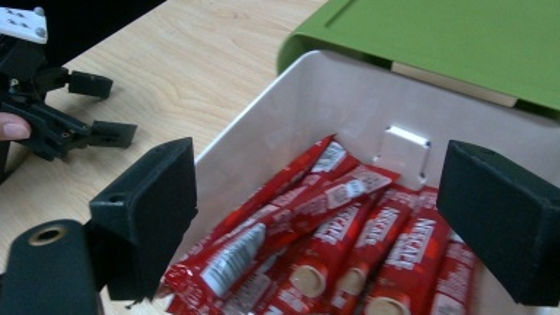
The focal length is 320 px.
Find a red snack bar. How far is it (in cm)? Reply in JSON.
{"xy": [387, 219], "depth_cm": 17.3}
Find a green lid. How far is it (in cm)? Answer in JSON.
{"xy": [490, 26], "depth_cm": 16.3}
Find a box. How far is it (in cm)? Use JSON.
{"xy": [334, 95], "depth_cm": 19.3}
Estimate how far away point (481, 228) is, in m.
0.081
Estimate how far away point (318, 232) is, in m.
0.169
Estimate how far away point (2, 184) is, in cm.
30.0
